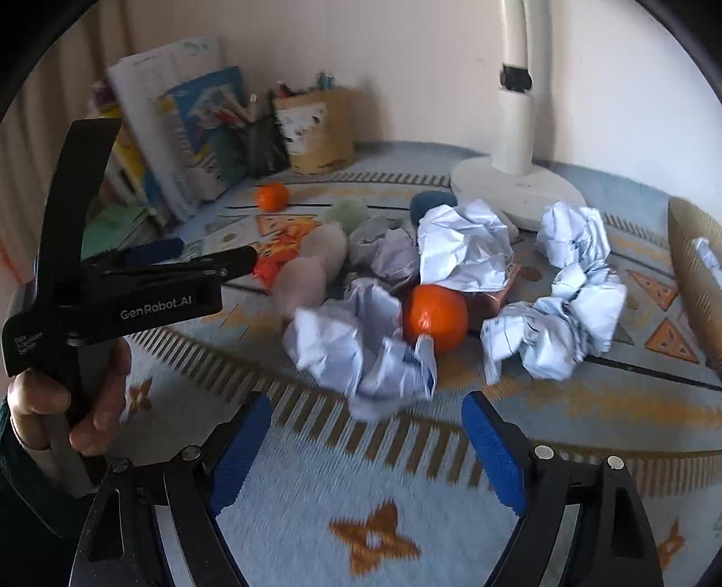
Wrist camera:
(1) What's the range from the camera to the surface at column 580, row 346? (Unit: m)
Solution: 0.11 m
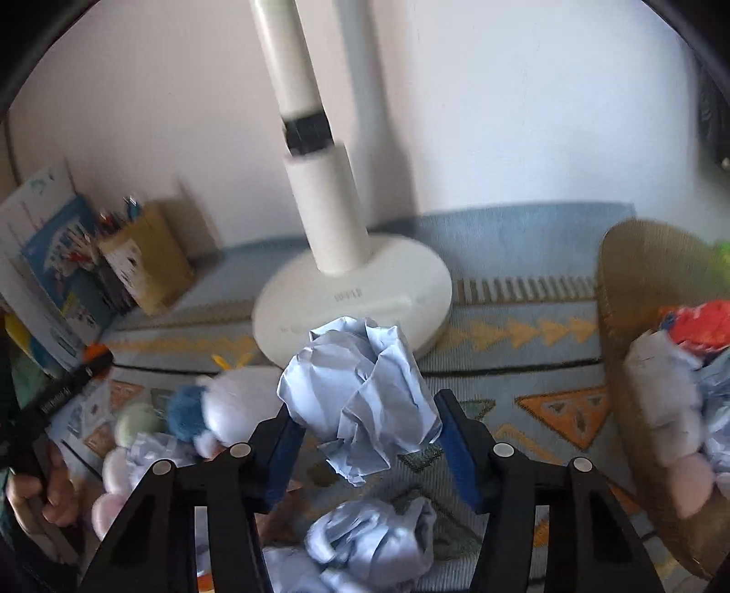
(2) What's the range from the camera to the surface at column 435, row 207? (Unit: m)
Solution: 0.26 m
